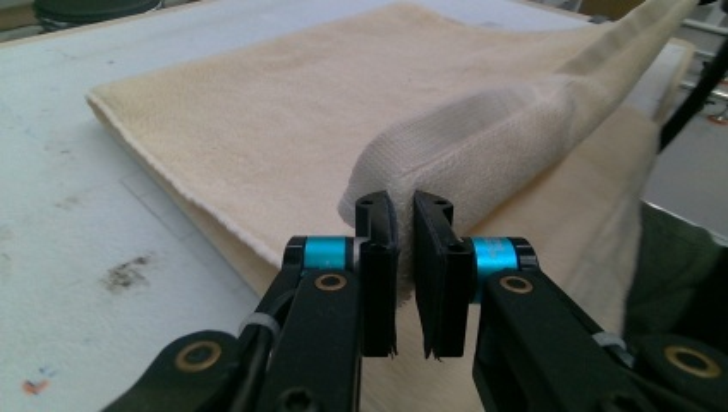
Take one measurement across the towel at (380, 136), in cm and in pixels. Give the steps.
Real size ≈ 40.4 cm
Endpoints: (92, 106), (649, 165)
Apparent size = sqrt((649 - 92)^2 + (165 - 106)^2) = 560 px
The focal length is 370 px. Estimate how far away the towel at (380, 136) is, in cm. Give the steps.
Distance from the camera = focal length * real size / apparent size = 370 * 40.4 / 560 = 26.7 cm
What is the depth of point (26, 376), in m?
0.15
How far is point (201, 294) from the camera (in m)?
0.18
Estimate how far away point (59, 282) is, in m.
0.18
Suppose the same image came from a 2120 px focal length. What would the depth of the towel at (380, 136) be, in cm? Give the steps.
Distance from the camera = focal length * real size / apparent size = 2120 * 40.4 / 560 = 152.9 cm
